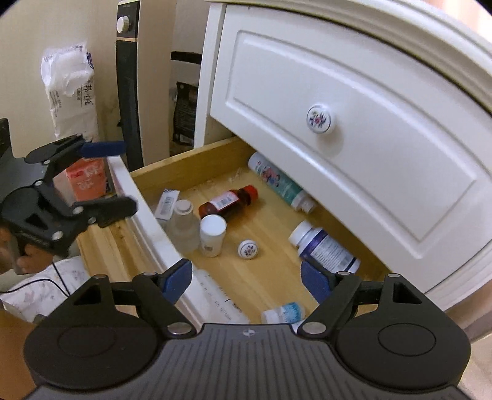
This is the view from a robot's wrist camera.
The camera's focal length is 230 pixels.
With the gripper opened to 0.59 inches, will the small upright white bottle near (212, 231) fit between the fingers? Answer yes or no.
no
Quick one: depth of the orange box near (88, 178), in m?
0.532
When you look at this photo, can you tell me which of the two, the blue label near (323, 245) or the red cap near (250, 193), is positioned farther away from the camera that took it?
red cap
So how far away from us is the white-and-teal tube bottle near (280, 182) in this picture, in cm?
40.9
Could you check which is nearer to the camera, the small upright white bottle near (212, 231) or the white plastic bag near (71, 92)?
small upright white bottle
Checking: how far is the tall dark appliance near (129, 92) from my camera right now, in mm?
409
